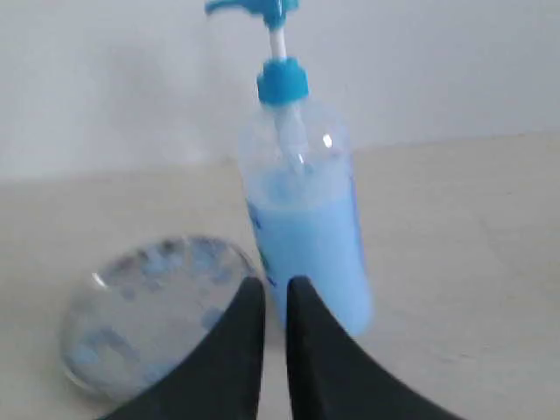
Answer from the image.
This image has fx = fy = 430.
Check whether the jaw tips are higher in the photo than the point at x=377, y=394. Yes.
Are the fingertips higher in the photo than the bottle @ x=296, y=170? No.
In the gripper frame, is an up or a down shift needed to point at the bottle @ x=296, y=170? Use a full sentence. For pointing at the bottle @ x=296, y=170, the required vertical shift in the end effector's frame is down.
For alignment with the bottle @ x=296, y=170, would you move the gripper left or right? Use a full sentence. In the photo, the bottle @ x=296, y=170 is found to the right of the gripper.
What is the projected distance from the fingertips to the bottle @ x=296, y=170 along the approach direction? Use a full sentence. The gripper's remaining advance to be level with the bottle @ x=296, y=170 is 19.2 centimetres.
